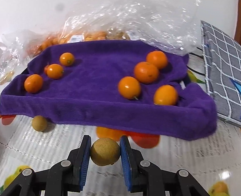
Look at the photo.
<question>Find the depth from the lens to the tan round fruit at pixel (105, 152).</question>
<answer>3.8in</answer>
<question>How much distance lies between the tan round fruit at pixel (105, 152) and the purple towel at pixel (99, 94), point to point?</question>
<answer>4.8in</answer>
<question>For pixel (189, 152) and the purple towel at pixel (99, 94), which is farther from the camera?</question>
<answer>The purple towel at pixel (99, 94)</answer>
